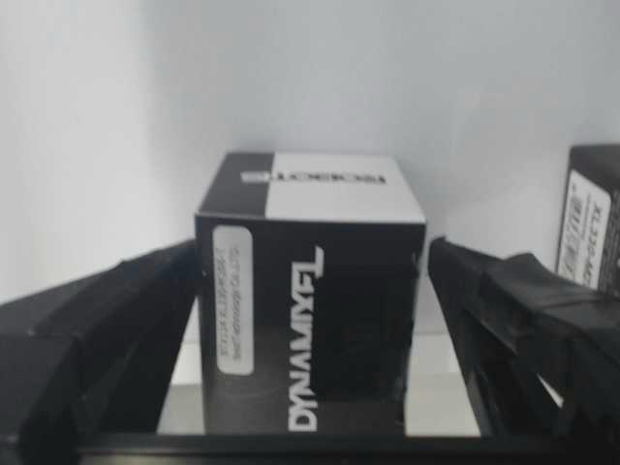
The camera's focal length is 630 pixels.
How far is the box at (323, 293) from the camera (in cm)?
13.6
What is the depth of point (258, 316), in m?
0.139
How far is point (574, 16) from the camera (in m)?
0.168
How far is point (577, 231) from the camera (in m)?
0.177
